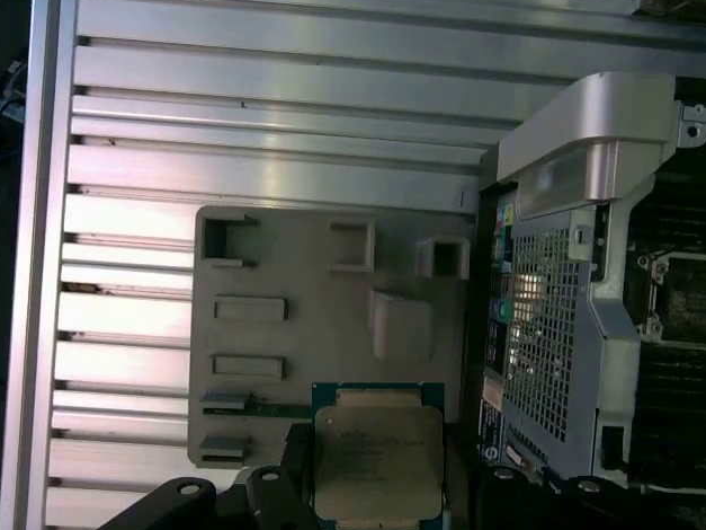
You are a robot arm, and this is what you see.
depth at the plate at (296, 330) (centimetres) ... 35
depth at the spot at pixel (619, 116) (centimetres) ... 20
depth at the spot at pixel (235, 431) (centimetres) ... 35
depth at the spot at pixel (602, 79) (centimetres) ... 20
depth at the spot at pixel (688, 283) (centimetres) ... 35
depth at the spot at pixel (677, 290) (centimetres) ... 35
